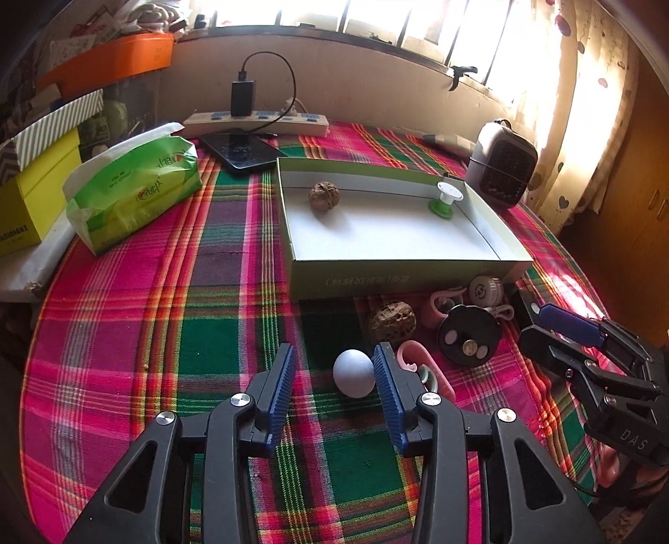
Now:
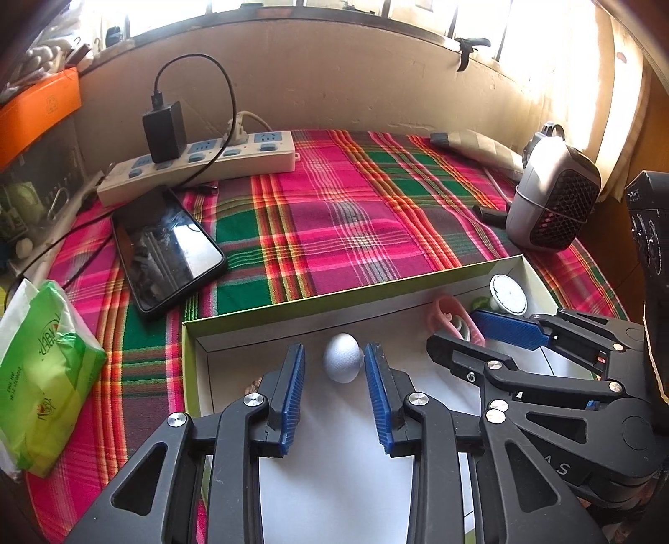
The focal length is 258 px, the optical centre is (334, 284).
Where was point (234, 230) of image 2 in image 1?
[291, 153]
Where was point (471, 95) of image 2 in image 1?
[460, 110]
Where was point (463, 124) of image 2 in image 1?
[451, 131]
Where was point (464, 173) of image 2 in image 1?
[444, 160]
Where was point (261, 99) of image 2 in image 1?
[304, 94]
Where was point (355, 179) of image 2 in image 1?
[365, 147]
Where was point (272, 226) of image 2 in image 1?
[314, 155]
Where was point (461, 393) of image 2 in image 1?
[421, 229]
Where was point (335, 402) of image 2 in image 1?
[347, 211]
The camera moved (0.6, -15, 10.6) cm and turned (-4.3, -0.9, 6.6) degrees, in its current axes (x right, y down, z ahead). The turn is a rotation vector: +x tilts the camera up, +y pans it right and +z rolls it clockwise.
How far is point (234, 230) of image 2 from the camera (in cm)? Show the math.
Same point in image 1: (291, 153)
Lens distortion: too large to triangulate
Depth by eye ≈ 19.6 cm
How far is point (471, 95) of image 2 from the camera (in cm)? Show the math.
Same point in image 1: (460, 110)
Lens distortion: too large to triangulate
Depth by eye ≈ 36.3 cm
